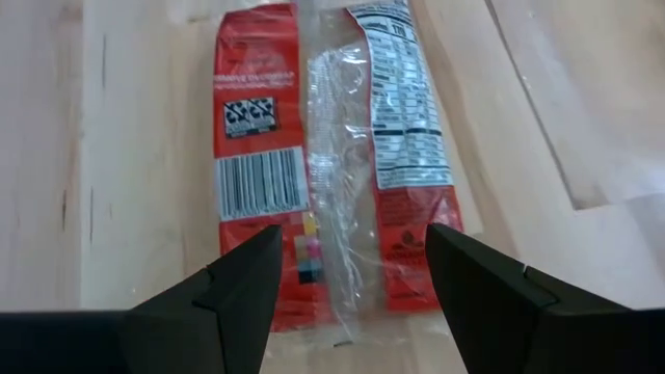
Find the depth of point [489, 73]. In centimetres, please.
Its depth is about 17.6cm.
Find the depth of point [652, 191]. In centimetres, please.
Its depth is about 15.8cm.
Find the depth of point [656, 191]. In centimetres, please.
Its depth is about 15.8cm.
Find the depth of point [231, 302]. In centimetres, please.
Its depth is about 6.3cm.
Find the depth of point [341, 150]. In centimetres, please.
Its depth is about 14.7cm.
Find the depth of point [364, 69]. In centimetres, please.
Its depth is about 15.9cm.
